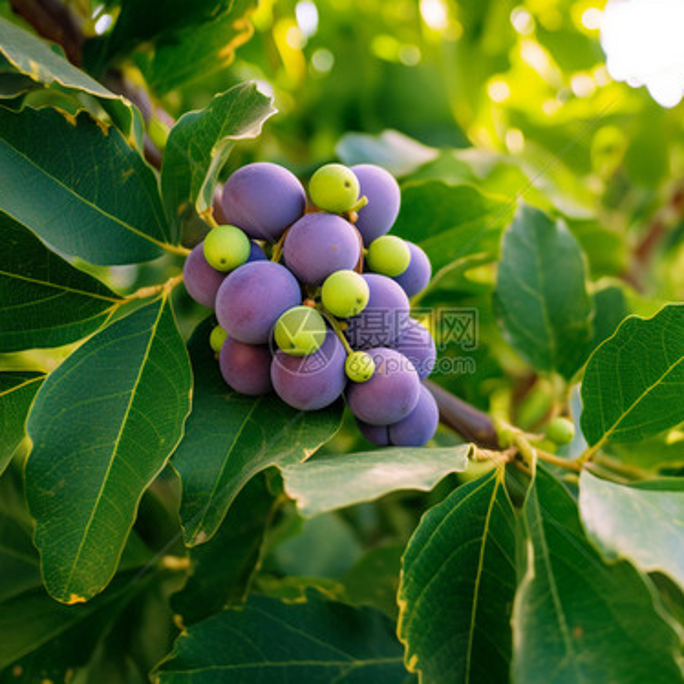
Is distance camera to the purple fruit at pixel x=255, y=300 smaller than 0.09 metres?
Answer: No
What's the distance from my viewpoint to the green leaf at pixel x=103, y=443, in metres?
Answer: Approx. 0.202 metres
